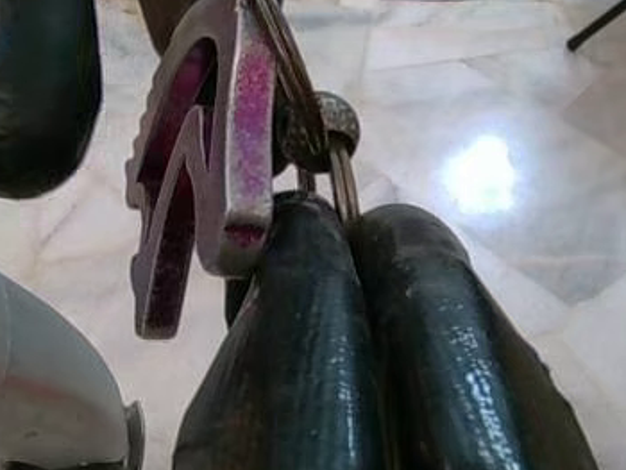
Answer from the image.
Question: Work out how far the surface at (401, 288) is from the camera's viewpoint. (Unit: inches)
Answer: 2.8 in

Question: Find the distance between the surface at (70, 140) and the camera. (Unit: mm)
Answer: 93 mm

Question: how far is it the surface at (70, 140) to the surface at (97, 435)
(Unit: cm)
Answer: 34.6 cm

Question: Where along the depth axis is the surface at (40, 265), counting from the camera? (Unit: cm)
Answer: 102.1 cm

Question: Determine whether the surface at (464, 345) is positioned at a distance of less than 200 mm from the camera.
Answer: yes

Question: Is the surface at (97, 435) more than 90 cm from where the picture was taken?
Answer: no

